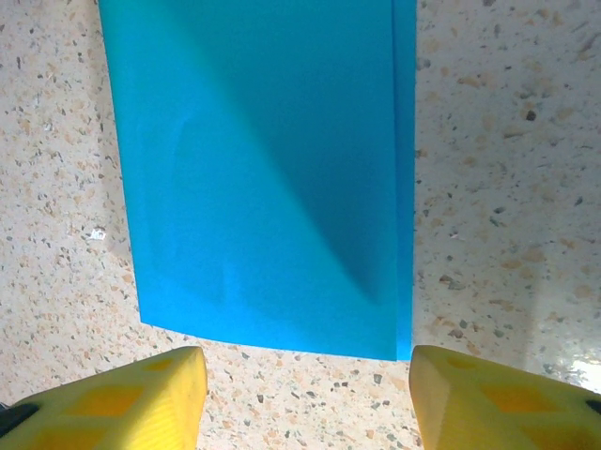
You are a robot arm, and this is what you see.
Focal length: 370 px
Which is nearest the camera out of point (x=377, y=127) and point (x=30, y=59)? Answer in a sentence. I'd say point (x=377, y=127).
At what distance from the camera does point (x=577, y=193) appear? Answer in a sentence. The camera is 3.2 inches from point (x=577, y=193).
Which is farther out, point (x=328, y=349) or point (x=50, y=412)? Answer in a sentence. Point (x=328, y=349) is farther.
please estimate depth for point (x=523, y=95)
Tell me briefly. Roughly 3.2 inches.
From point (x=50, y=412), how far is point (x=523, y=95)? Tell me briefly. Looks like 4.4 inches.
